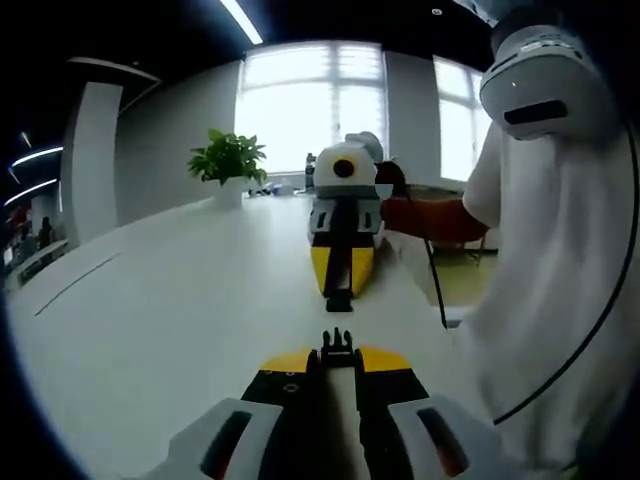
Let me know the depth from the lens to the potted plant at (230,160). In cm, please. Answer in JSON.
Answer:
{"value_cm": 77}
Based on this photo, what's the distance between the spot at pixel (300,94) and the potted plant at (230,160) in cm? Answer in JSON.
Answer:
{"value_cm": 188}
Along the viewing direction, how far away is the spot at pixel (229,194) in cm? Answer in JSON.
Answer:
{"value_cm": 81}
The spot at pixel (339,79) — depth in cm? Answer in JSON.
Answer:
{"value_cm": 189}
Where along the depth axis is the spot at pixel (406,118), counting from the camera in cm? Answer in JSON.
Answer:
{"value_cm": 196}
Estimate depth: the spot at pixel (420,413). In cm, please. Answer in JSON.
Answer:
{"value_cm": 5}
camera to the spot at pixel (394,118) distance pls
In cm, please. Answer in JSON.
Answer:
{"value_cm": 197}
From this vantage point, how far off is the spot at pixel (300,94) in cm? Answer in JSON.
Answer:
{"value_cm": 197}
